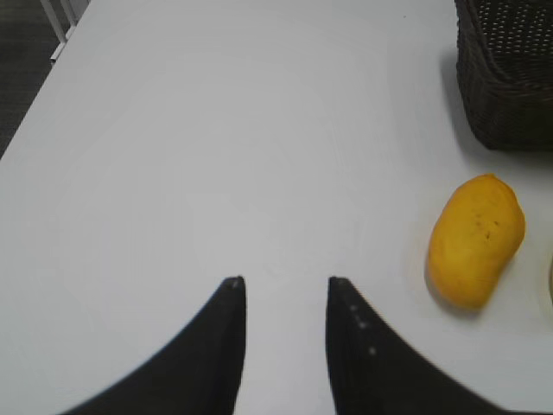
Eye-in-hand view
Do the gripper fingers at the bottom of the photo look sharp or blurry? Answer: The gripper fingers look blurry.
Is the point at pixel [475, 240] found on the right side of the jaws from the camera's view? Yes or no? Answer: Yes
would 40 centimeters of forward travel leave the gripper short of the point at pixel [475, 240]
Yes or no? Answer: No
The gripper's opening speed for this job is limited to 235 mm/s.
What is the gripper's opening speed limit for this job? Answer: The gripper's opening speed is limited to 235 mm/s.
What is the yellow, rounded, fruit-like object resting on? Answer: a white tabletop
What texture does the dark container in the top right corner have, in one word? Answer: woven
